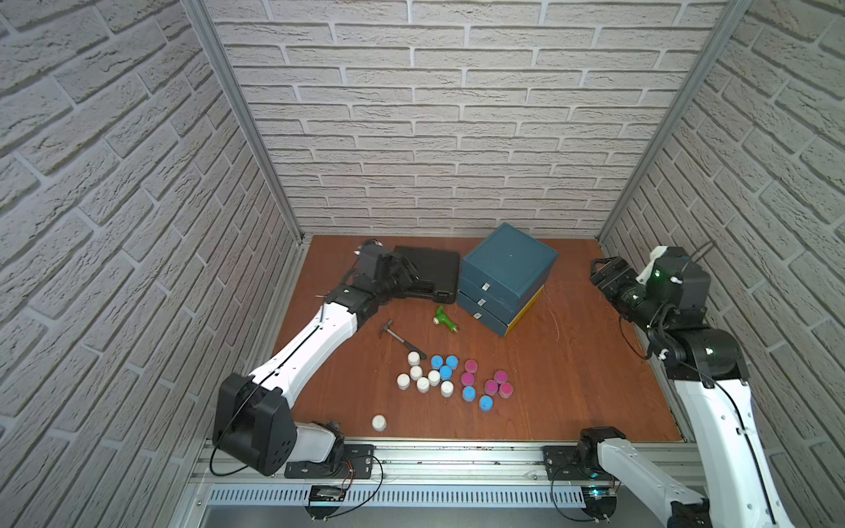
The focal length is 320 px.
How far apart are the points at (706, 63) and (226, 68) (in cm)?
118.1
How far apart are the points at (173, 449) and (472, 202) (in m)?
1.044
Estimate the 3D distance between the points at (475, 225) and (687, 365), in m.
0.895
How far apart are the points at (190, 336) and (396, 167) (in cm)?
71.7
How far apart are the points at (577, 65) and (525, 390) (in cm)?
85.7
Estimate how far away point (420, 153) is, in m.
1.007
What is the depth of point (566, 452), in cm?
76.5
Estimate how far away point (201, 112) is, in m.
0.743
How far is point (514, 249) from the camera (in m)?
0.909
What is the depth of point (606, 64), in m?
0.814
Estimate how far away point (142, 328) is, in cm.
59.8
